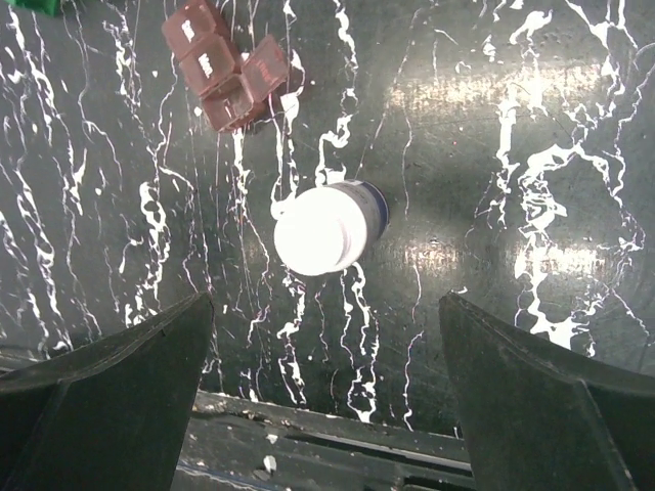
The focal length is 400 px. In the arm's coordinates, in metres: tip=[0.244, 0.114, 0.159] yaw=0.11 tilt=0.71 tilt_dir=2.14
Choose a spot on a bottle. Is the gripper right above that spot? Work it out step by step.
Bottle: pixel (325, 229)
Where the gripper would land: (400, 232)
Error right in the picture ~ -0.022 m
Error up in the picture ~ 0.016 m
Picture right, in the arm's axes = (cos(yaw), sin(yaw)) = (cos(0.11), sin(0.11)) = (0.994, 0.110)
Picture up, in the arm's axes = (-sin(yaw), cos(yaw)) = (-0.110, 0.994)
Move = error right * picture right + error up * picture up = -0.022 * (0.994, 0.110) + 0.016 * (-0.110, 0.994) = (-0.024, 0.013) m
New position = tip + move = (0.244, 0.114) + (-0.024, 0.013) = (0.220, 0.127) m
Distance to move = sqrt((-0.024)**2 + 0.013**2) = 0.027 m
Lined up (within 0.02 m)? 0.027 >= 0.02, so no
